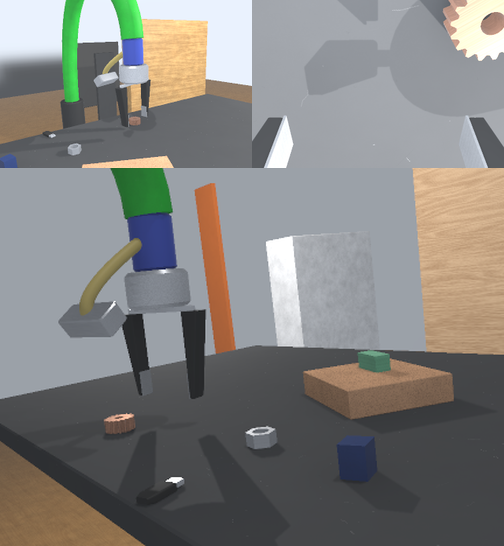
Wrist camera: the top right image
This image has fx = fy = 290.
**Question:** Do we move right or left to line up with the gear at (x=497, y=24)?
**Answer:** right

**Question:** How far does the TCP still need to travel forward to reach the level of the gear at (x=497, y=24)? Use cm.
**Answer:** 2.4

